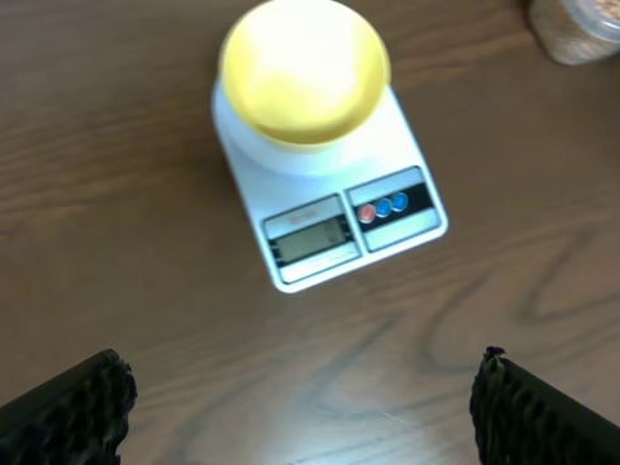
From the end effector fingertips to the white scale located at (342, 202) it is 25.5 centimetres.
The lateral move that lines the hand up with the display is 0.8 centimetres right.
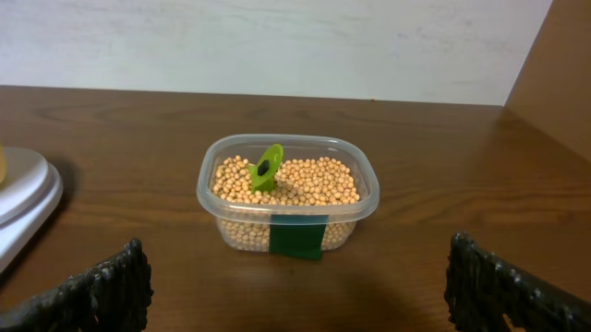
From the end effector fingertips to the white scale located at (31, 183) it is 31.3 centimetres.
